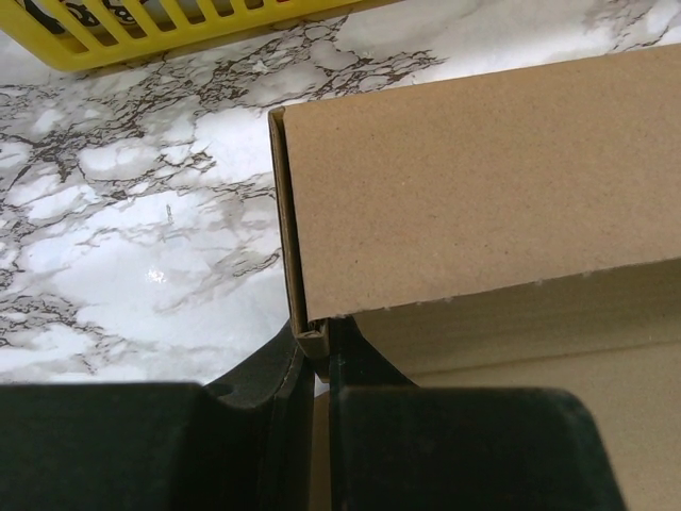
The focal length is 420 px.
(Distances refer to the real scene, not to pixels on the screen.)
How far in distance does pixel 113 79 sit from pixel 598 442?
0.26 m

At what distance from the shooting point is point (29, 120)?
21.3 centimetres

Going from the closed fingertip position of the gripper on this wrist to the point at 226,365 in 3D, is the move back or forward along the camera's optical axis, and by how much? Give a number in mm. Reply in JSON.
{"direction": "forward", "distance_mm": 19}

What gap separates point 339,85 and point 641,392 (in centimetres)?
18.2

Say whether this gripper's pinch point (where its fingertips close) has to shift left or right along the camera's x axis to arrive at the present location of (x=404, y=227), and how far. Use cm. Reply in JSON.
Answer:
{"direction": "right", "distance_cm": 1.9}

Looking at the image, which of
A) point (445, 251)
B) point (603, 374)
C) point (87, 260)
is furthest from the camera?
point (87, 260)

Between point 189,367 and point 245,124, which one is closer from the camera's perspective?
point 189,367

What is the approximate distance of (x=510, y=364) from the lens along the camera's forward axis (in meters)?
0.16

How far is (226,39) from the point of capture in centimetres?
21.9

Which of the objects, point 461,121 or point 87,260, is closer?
point 461,121

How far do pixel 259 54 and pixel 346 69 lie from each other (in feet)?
0.15

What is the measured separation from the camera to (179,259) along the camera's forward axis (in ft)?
0.60

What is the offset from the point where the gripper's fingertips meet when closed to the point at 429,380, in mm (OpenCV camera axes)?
(39, 26, 8)

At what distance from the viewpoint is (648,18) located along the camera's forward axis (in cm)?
20.4

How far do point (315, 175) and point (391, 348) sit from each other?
91mm

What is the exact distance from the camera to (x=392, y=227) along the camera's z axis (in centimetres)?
8.4

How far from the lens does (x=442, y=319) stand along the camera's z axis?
0.16 meters

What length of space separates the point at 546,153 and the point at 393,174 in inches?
1.27

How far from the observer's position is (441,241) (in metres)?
0.08

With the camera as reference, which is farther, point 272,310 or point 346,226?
point 272,310

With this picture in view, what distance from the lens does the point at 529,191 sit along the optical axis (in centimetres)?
8.4

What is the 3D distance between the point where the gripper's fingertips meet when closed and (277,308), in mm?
32

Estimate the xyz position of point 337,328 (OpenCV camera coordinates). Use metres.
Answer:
(-0.002, 0.019, 0.114)

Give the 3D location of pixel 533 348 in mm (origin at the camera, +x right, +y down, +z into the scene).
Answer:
(73, 34, 158)

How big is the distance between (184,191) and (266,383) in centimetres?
14.2

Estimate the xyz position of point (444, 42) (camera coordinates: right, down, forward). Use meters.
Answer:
(0.051, -0.110, 0.208)

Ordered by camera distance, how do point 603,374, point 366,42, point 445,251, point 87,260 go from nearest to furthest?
point 445,251, point 603,374, point 87,260, point 366,42
